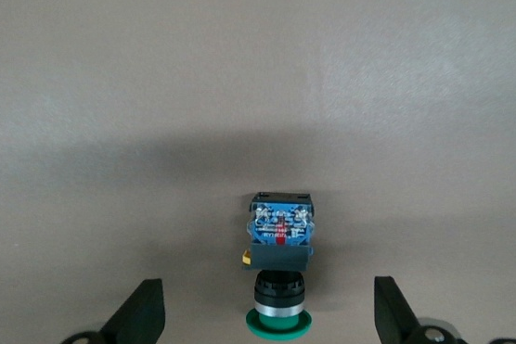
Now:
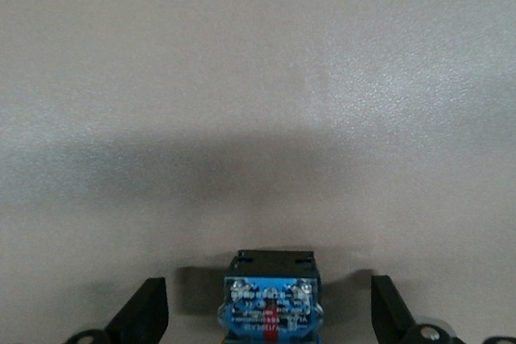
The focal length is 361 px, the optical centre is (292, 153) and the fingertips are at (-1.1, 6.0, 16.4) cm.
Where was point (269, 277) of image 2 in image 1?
[280, 203]
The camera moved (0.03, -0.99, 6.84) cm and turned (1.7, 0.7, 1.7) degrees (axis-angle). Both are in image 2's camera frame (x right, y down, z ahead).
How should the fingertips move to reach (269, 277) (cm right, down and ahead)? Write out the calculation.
Match in image 1: (280, 203)
Lens distortion: small
With the camera's turn undone = (280, 203) rotated by (-1.7, -0.7, -1.7) degrees = (277, 214)
Disparity in y = 214 - 277 = -63 px
Pixels from centre = 214 - 153 = 61 px
Depth = (focal length * move down - pixels from centre * move ahead) / disparity = (361 * (-0.99) - 61 * 6.84) / (-63) = (-357.39 - 417.24) / (-63) = -774.63 / (-63) = 12.3 cm
Right of the camera = (x - centre x) * depth / focal length = (269 - 292) * 12.3 / 361 = -0.8 cm
Down from the camera = (y - centre y) * depth / focal length = (277 - 153) * 12.3 / 361 = 4.2 cm
From the fingertips = (right, down, depth) - fingertips = (-0.8, 4.2, 12.3) - (-1.1, 6.0, 16.4) = (0.3, -1.8, -4.1) cm
Is that point where the fingertips would close? no
